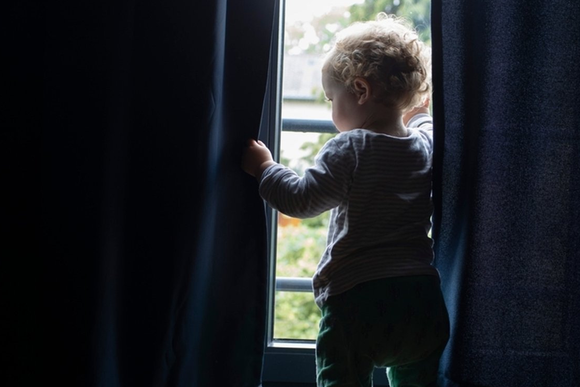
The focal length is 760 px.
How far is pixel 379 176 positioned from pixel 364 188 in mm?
36

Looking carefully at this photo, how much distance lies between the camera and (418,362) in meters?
1.40

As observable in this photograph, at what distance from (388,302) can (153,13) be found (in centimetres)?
65

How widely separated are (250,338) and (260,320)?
4 cm

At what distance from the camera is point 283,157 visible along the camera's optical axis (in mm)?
1699

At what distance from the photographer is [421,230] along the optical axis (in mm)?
1424

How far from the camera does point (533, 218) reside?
1.38 meters

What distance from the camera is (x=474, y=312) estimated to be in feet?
4.58

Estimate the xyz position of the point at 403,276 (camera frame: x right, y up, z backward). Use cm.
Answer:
(21, -15, -137)

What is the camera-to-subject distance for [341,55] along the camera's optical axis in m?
1.41

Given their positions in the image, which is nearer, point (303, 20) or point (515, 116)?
point (515, 116)

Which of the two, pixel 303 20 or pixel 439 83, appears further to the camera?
pixel 303 20

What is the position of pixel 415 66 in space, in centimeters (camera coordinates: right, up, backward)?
(23, 23, -140)

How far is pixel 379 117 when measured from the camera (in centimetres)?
142

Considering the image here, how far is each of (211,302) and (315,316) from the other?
457 millimetres

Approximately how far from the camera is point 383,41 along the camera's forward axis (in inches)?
54.6

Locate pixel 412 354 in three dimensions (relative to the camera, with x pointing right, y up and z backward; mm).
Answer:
(227, -301, -1383)

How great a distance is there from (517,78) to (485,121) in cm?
10

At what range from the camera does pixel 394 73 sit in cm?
139

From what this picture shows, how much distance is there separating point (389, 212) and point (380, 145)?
0.41ft
